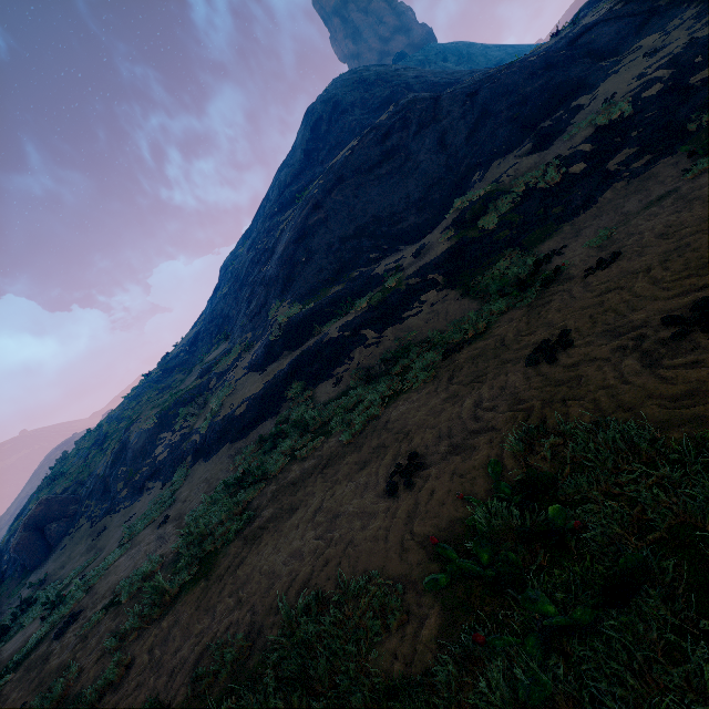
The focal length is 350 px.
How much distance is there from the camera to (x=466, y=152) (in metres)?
18.0

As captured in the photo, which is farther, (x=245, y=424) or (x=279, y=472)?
(x=245, y=424)

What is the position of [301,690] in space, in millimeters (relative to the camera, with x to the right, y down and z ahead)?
(-395, 2525, 2662)

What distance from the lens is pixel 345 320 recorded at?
43.9 ft

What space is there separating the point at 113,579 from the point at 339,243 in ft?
53.8

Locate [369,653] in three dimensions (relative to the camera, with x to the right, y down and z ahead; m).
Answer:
(0.11, 2.20, 2.62)

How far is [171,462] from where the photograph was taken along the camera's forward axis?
661 inches

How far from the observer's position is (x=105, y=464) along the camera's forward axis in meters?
22.0

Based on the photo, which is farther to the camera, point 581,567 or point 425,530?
point 425,530

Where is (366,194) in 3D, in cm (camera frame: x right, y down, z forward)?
(66, -910, 2016)

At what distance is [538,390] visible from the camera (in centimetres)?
419

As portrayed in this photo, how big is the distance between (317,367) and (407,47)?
288 ft

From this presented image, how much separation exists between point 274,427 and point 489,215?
410 inches

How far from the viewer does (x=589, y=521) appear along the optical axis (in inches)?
93.4

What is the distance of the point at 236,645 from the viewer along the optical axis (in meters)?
3.60

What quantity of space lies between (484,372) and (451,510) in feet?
9.23

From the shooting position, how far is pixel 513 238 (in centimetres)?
1102

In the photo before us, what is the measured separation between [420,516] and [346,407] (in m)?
5.53

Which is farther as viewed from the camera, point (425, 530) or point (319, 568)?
point (319, 568)

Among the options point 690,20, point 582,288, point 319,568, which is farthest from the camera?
point 690,20

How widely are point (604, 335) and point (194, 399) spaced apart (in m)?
20.6

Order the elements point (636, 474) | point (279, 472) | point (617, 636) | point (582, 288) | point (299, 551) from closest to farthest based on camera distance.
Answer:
point (617, 636)
point (636, 474)
point (299, 551)
point (582, 288)
point (279, 472)

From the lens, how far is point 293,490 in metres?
6.53
